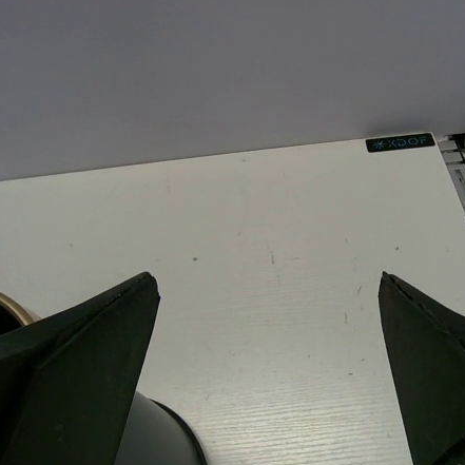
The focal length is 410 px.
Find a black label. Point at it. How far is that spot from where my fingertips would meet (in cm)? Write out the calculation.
Where the fingertips would meet: pixel (267, 284), depth ≈ 14.9 cm
Black label: pixel (419, 139), depth ≈ 68.2 cm
Forward = object depth - fingertip depth = 68.2 - 14.9 = 53.3 cm
Right of the fingertips ≈ 22.8 cm
Down from the fingertips ≈ -18.0 cm
Distance = sqrt(forward^2 + right^2 + down^2) = sqrt(53.3^2 + 22.8^2 + (-18.0)^2) = 60.7 cm
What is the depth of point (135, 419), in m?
0.290
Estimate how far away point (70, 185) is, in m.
0.717
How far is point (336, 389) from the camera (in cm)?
45.8
